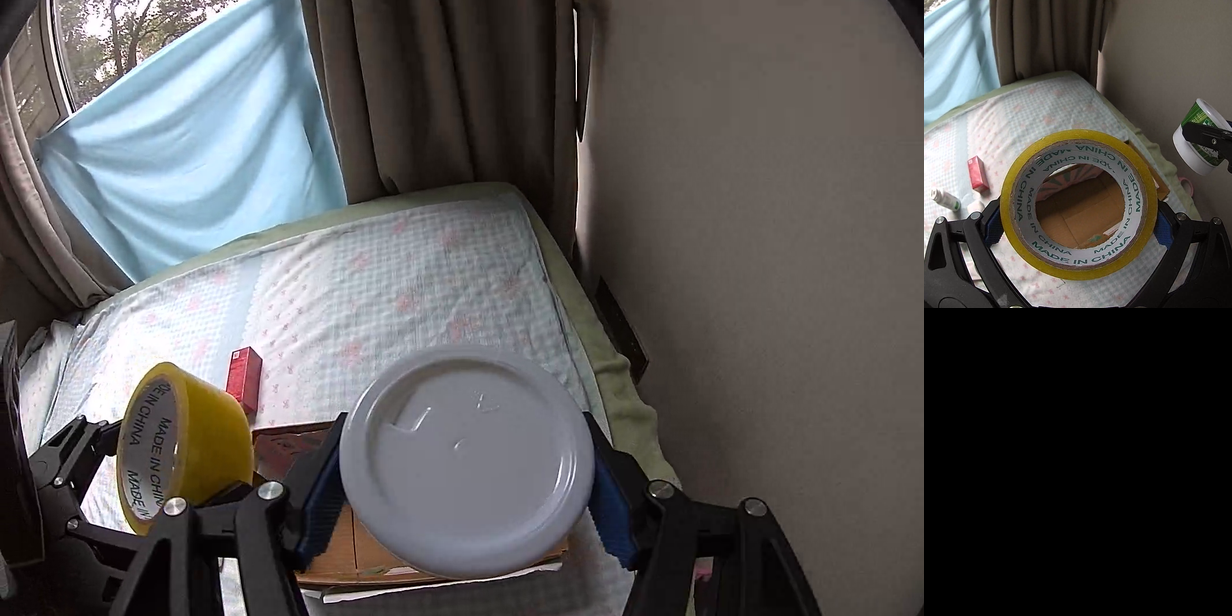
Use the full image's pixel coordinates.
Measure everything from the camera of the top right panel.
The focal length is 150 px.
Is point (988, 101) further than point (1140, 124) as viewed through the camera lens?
No

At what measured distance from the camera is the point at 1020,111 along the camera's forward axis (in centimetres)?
52.2

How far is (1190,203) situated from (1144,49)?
2.038 ft

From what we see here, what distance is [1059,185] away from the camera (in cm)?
34.1

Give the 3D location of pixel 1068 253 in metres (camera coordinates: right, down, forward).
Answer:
(-0.006, 0.067, 0.081)

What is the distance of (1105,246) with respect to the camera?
8.4cm

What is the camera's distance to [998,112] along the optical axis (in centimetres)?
51.4

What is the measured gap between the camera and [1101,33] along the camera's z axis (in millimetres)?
559

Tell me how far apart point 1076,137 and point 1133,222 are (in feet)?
0.21

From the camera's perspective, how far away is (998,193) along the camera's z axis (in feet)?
1.18

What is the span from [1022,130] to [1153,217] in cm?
47.9

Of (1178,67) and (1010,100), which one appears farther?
(1010,100)

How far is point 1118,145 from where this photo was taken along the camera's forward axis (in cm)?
8.8

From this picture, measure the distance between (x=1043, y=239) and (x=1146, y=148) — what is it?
0.46 metres

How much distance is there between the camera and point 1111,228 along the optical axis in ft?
0.93

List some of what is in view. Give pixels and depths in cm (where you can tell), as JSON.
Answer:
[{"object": "open cardboard box", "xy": [1079, 220], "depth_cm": 33.8}, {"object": "bed sheet", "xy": [1032, 113], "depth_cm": 51.6}, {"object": "red carton", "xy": [978, 174], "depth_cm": 34.5}, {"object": "pink tape ring", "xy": [1187, 184]}, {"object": "small white bottle", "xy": [946, 199]}]

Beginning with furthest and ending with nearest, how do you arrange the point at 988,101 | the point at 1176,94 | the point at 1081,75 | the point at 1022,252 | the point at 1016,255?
the point at 1081,75 → the point at 988,101 → the point at 1176,94 → the point at 1016,255 → the point at 1022,252

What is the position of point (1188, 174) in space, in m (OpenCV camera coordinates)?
(0.487, 0.098, 0.503)
